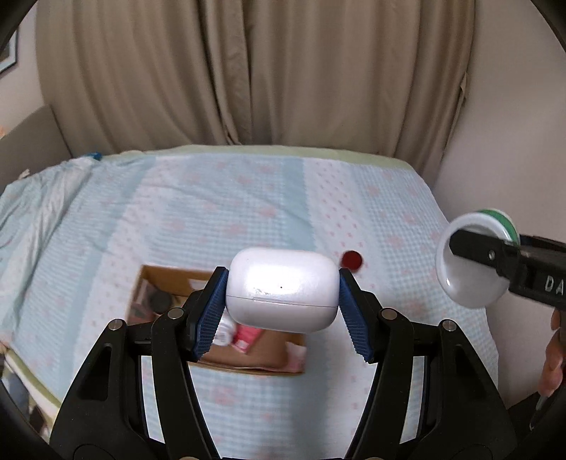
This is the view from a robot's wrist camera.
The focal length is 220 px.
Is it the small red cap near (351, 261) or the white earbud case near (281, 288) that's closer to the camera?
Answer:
The white earbud case
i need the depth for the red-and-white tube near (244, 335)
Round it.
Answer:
33 centimeters
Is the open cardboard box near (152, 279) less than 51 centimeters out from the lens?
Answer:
Yes
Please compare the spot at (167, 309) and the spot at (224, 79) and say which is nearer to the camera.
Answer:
The spot at (167, 309)
